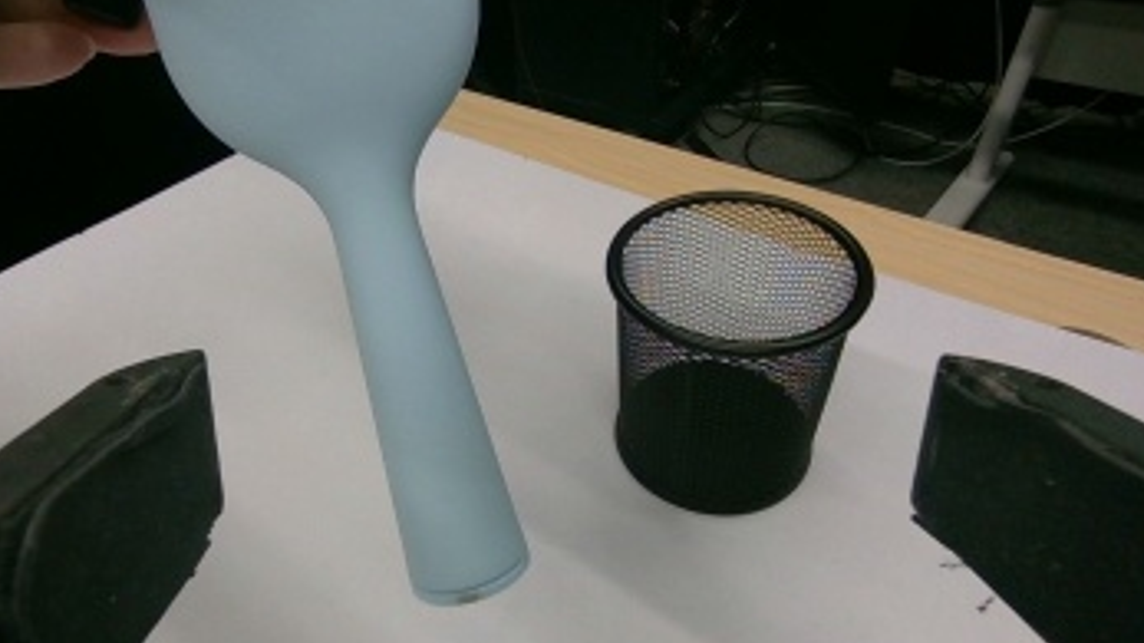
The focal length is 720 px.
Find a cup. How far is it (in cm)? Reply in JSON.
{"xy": [740, 275], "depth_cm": 29.8}
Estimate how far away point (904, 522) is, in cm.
27.8
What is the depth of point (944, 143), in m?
1.649
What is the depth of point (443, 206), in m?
0.479
